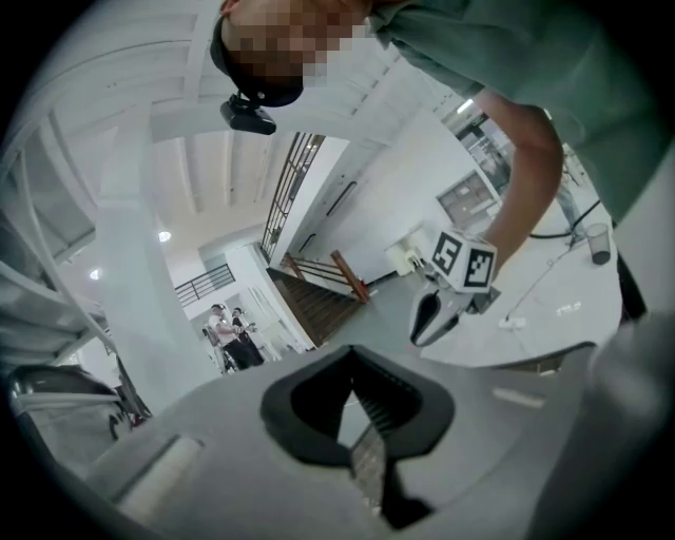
distance from camera to point x=346, y=225?
519 centimeters from the camera.

Estimate the distance from the camera to point x=381, y=174.
382 centimeters from the camera.

Determine whether point x=358, y=223 is located at a distance greater than 1100 centimeters from the camera.
No.

Please tell me the depth of point x=409, y=189 as seen from the camera.
Looks like 357 centimeters.

Along the viewing direction, how far away is point x=416, y=182?
That's 341 centimeters.

